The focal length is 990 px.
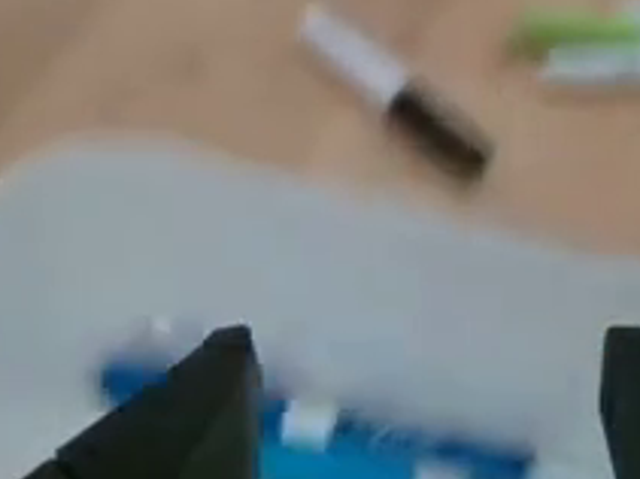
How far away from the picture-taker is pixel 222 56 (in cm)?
33.4

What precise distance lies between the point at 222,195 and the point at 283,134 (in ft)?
0.377

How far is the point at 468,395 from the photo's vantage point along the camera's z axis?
0.768 ft

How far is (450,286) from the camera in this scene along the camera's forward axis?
20.4 cm

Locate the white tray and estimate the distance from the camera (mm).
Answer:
(37, 256), 206 mm

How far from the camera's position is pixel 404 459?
23.3 cm

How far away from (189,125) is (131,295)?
9.7cm

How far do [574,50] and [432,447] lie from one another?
0.166 m

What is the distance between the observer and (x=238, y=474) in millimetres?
92

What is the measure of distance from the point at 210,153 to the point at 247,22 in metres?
0.062

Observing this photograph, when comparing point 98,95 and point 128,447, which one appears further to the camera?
point 98,95

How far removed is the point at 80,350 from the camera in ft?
0.773

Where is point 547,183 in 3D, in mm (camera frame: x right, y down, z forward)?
(71, -18, 305)

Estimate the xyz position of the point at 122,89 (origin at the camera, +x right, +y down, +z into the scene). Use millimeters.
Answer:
(-65, -50, 323)

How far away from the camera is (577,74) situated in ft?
1.076

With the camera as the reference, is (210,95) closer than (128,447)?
No

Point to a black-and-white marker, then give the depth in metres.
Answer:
(395,107), 0.313 metres

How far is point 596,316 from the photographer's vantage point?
0.199m
